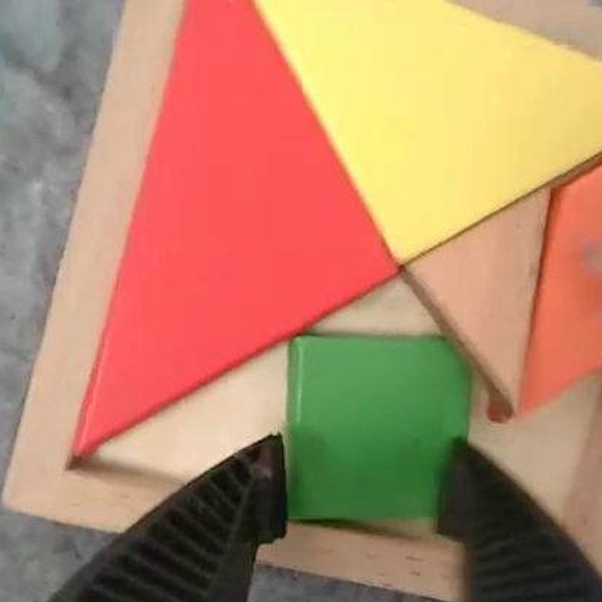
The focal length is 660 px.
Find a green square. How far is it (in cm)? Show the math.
Location: (378, 426)
Endpoints: (376, 521), (378, 336)
Span in pixels = sqrt((378 - 376)^2 + (521 - 336)^2) = 185 px
Actual span: about 3.7 cm
Depth = focal length * actual span / span in pixels = 660 * 3.7 / 185 = 13.2 cm
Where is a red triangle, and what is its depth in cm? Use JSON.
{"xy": [223, 250], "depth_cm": 12.6}
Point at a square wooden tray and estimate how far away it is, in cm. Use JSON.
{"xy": [81, 294], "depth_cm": 12.5}
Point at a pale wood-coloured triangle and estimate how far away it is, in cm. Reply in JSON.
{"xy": [480, 303], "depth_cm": 13.1}
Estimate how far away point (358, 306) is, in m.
0.14
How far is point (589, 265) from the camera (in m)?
0.13
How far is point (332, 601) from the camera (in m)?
0.14
